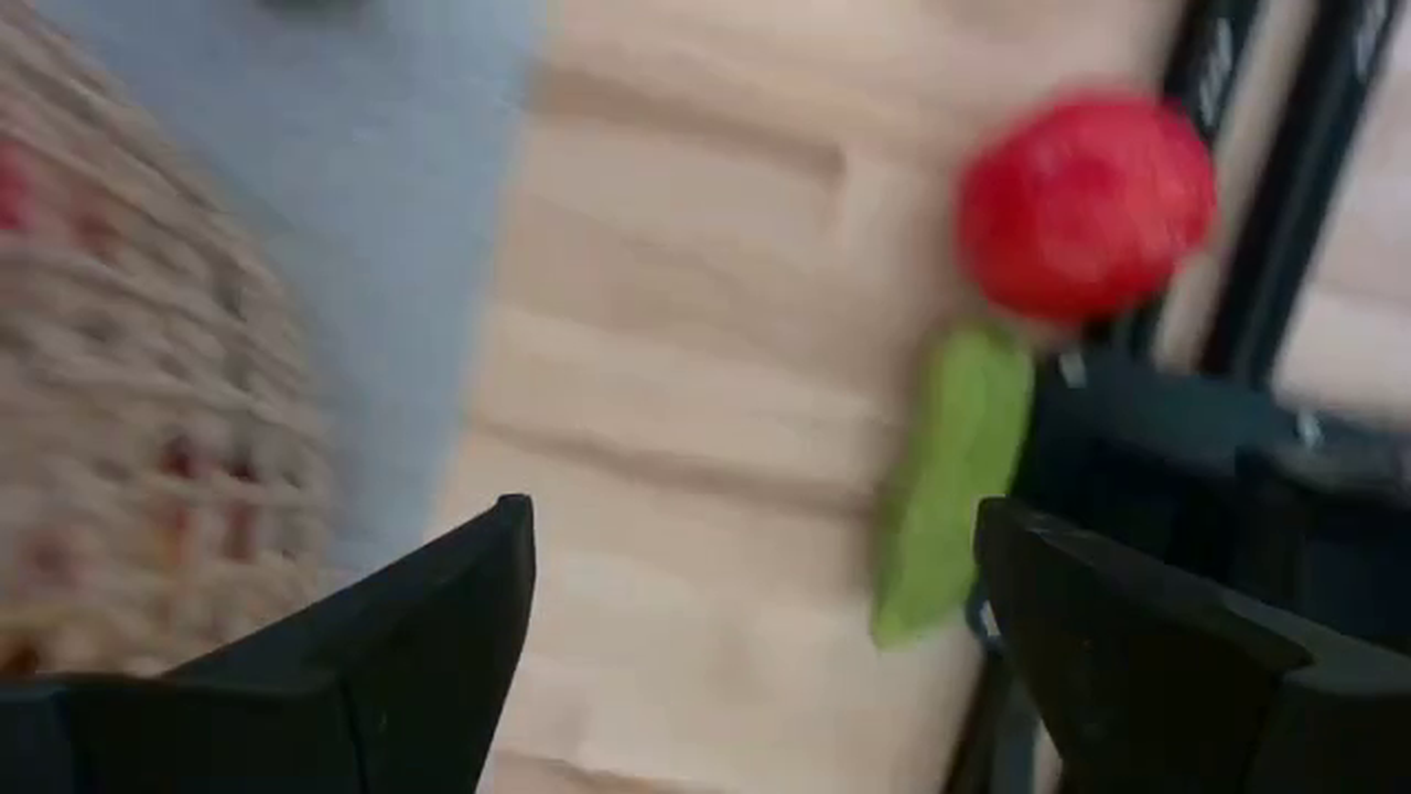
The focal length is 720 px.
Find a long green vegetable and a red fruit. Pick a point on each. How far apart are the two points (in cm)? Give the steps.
Long green vegetable: at (944, 479), depth: about 26.2 cm
Red fruit: at (1085, 204), depth: about 22.4 cm
Offset in the image plane: about 9.6 cm
Depth offset = 26.2 - 22.4 = 3.8 cm
Distance = sqrt(offset in the image plane^2 + depth offset^2) = sqrt(9.6^2 + 3.8^2) = 10.3 cm
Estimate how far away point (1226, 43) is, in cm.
27.2
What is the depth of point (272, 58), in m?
0.259
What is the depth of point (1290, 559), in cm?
16.6
